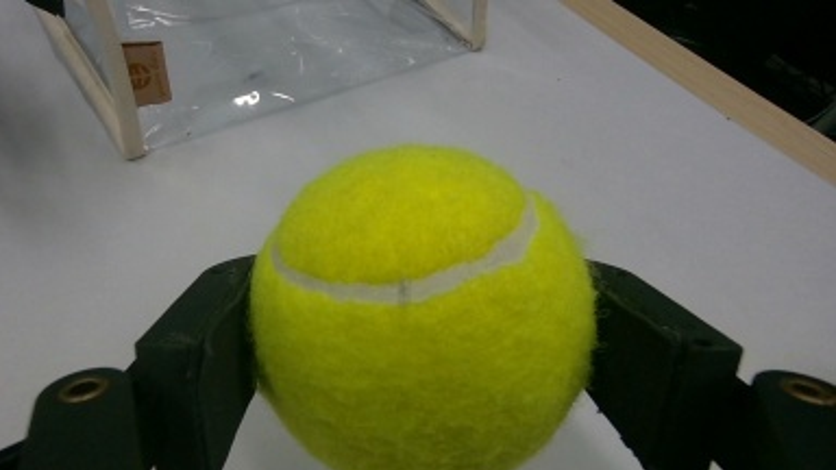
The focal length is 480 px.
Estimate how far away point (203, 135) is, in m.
0.261
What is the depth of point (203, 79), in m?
0.288
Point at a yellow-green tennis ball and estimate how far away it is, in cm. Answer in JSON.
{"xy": [421, 299], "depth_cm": 6.5}
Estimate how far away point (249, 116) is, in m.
0.274
